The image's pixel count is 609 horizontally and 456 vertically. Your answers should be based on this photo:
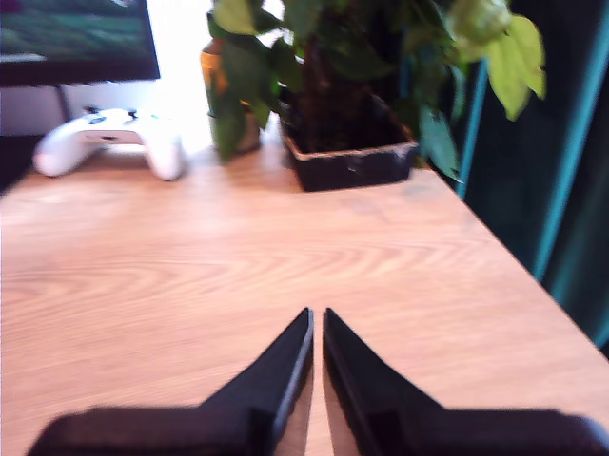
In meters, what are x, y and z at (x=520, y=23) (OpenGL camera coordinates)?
(0.173, 0.169, -0.358)

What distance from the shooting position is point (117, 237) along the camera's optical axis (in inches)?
14.84

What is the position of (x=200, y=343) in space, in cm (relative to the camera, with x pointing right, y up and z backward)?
(-7.1, -7.5, -27.9)

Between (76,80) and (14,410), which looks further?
(76,80)

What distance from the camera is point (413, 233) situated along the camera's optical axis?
1.233 ft

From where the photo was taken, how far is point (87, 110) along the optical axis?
508 mm

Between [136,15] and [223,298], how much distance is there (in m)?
0.243

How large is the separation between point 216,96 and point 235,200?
0.384 ft

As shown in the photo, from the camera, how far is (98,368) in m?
0.265

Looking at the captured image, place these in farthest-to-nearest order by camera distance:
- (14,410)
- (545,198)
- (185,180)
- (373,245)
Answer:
(545,198) > (185,180) > (373,245) > (14,410)

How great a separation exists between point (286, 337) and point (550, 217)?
25.90 inches

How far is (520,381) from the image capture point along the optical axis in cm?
25.2

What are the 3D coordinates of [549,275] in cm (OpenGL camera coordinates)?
(40.0, -7.9, -72.7)

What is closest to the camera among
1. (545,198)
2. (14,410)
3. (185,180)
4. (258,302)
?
(14,410)

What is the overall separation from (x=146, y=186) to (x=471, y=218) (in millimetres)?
324

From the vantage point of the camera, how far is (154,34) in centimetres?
36.4

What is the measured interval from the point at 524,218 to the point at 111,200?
1.937ft

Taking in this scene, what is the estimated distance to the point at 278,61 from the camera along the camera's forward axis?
41.0 centimetres

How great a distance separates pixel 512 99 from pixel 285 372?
361mm

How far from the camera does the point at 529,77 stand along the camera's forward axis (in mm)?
358

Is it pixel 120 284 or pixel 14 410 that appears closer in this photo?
pixel 14 410

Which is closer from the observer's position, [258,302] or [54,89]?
[258,302]

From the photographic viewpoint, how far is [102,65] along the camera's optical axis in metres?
0.374
